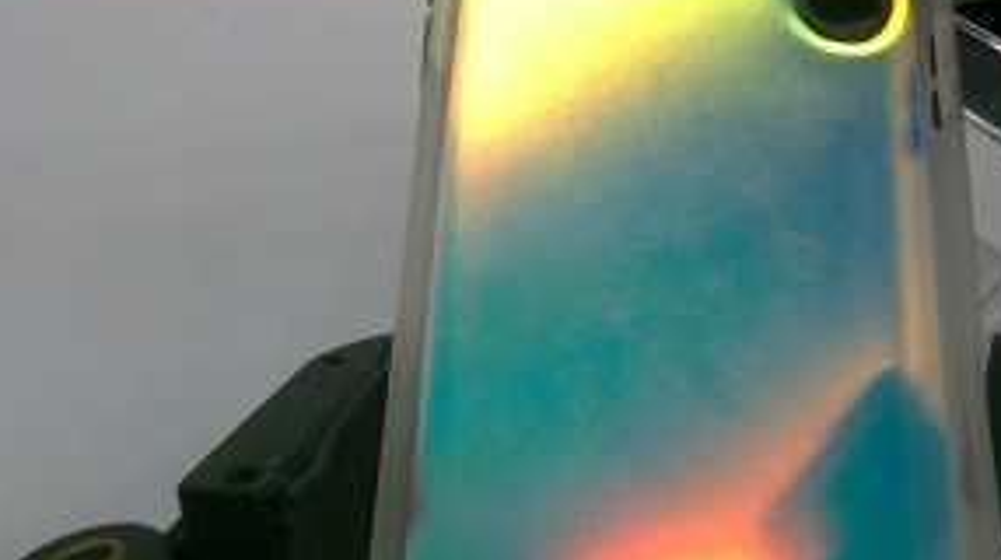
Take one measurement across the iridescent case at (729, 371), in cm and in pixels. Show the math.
Physical span ≈ 6.5 cm
Edge pixels: (397, 371), (978, 371)
Span in pixels = 978 - 397 = 581 px
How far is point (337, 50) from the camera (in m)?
0.309
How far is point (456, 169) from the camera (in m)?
0.087
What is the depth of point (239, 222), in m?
0.224
